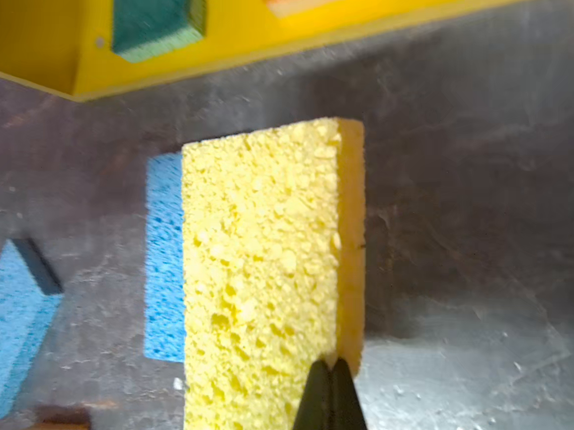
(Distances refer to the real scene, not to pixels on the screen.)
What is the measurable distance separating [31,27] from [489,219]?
0.33 meters

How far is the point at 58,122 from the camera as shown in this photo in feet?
1.04

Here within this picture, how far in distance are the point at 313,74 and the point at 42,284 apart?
0.873 ft

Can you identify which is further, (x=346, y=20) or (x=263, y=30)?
(x=263, y=30)

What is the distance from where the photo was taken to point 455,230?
0.491 feet

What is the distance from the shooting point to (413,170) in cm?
16.0

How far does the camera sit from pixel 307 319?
96 millimetres

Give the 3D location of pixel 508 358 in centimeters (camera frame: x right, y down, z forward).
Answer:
(9.5, 5.7, 13.8)

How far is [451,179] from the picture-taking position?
0.15 m

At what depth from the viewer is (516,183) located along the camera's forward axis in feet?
0.45

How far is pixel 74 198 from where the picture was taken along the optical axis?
29.9 centimetres

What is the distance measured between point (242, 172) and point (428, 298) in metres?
0.10

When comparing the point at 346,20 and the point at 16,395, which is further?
the point at 16,395

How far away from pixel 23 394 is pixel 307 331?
33.4 centimetres

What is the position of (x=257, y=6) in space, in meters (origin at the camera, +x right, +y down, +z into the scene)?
(-0.017, -0.118, 0.197)

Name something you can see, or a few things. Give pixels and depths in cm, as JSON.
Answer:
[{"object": "tilted yellow sponge", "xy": [260, 288], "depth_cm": 10.8}]

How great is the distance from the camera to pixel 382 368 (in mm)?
165

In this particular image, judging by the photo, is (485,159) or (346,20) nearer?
(485,159)
